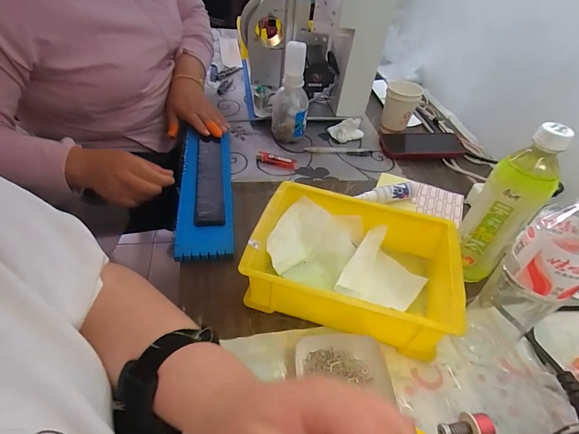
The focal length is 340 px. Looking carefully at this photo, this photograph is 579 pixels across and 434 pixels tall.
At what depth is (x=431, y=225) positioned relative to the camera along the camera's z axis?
0.460 metres

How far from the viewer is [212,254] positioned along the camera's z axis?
0.462 m

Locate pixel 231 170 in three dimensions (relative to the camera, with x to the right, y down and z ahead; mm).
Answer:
(-103, -82, 618)

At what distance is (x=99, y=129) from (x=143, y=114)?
8.7 centimetres

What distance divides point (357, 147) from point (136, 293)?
0.531m

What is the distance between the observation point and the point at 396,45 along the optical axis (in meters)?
0.982

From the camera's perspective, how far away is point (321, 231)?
47.6 cm

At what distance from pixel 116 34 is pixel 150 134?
18.8 cm

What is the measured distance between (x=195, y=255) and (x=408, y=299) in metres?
0.285

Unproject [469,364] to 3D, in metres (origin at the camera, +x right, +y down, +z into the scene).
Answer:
(0.205, 0.169, 0.389)

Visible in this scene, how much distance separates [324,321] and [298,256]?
0.098 meters

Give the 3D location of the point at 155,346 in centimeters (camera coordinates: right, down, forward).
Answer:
(-9.9, 9.6, 24.9)

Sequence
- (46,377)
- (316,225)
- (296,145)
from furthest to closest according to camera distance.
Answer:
(296,145), (316,225), (46,377)

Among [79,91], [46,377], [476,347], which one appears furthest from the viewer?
[79,91]

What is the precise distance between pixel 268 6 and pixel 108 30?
289mm

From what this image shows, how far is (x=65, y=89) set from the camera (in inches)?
22.74

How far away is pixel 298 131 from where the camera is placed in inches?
26.94

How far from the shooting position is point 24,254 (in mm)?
212

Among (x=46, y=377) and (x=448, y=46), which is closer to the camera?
(x=46, y=377)

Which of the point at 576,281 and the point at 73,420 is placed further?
the point at 576,281

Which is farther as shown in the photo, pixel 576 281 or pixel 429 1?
pixel 429 1

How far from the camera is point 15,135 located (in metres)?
0.538

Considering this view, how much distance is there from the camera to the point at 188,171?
59.4 centimetres
